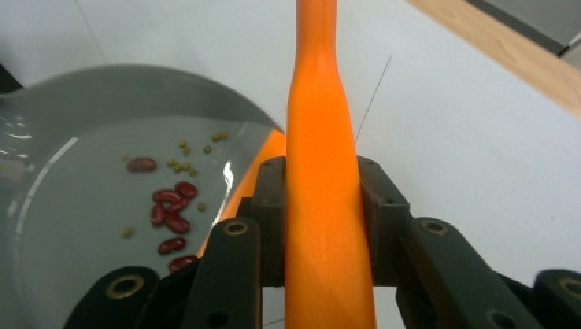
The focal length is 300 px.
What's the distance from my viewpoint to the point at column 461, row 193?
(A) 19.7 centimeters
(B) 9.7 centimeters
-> (A)
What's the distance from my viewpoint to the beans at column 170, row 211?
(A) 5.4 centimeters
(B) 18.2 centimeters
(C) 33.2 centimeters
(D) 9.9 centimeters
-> (B)
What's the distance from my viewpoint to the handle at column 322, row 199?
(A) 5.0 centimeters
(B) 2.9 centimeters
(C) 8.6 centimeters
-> (C)
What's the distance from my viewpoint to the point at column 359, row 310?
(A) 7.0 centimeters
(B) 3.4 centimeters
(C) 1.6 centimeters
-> (A)
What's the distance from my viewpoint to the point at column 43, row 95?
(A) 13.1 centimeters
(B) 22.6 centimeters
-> (B)
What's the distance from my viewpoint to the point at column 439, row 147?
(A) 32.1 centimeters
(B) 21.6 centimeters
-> (B)
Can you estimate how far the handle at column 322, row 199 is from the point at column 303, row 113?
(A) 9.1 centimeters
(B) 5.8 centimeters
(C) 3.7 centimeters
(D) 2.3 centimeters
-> (C)
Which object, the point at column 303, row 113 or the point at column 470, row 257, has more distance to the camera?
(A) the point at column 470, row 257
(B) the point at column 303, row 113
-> (B)
